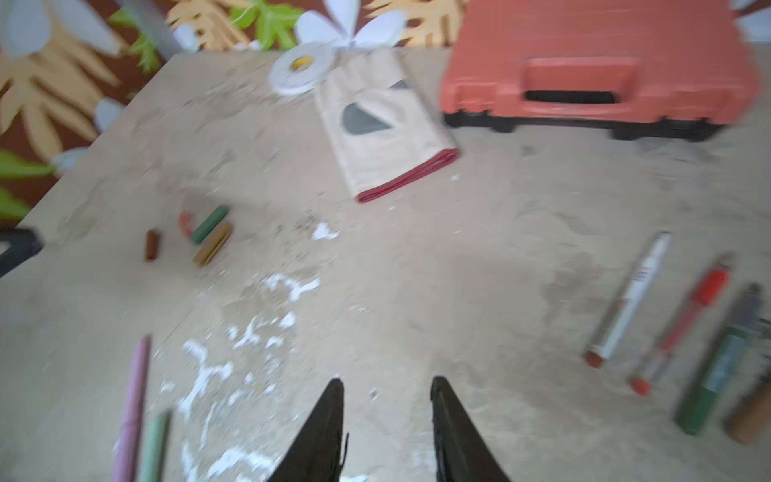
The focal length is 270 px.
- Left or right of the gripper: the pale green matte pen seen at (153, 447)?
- I'm going with left.
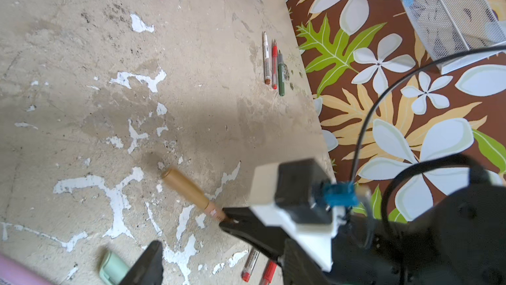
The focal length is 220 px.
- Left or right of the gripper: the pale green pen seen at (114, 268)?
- I'm going with left.
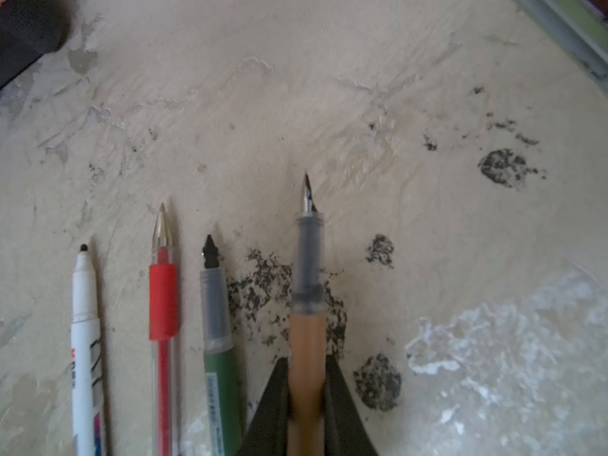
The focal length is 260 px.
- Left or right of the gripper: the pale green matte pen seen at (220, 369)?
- I'm going with left.
